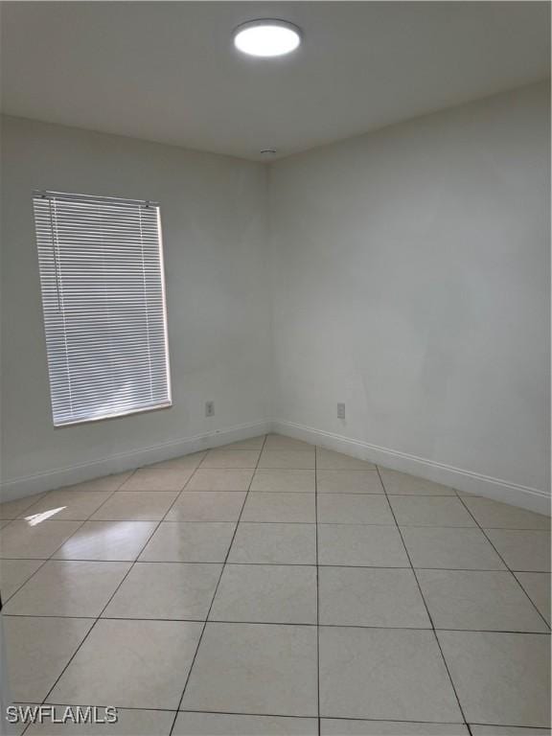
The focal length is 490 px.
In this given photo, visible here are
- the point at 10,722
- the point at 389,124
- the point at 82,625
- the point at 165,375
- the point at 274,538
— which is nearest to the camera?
the point at 10,722

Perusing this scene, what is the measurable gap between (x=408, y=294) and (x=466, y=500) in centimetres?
140

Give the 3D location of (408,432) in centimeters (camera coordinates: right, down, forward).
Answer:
(95, 46, 354)

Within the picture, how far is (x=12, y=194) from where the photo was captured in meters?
3.04

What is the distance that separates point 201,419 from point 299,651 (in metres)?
2.48

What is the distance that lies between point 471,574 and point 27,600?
2049 mm

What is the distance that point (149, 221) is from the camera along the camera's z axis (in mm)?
3691

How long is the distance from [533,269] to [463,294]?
435 millimetres

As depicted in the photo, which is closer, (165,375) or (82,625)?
(82,625)

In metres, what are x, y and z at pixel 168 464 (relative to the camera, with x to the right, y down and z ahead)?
(-0.85, 0.76, 3.88)

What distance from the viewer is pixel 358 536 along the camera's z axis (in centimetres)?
270

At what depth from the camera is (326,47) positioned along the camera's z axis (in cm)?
214

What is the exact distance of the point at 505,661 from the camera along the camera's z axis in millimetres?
1805

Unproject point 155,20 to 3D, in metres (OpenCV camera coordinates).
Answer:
(-0.46, -1.33, 1.89)

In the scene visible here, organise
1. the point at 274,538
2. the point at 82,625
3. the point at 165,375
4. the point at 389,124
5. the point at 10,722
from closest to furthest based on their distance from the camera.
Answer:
1. the point at 10,722
2. the point at 82,625
3. the point at 274,538
4. the point at 389,124
5. the point at 165,375

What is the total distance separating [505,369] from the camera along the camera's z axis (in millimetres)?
2938

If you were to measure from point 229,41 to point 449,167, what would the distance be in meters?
1.62

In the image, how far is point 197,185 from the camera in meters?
3.89

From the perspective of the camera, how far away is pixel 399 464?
143 inches

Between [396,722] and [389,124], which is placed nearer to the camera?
[396,722]

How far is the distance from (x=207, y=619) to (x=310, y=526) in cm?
91

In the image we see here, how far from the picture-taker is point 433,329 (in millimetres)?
3270
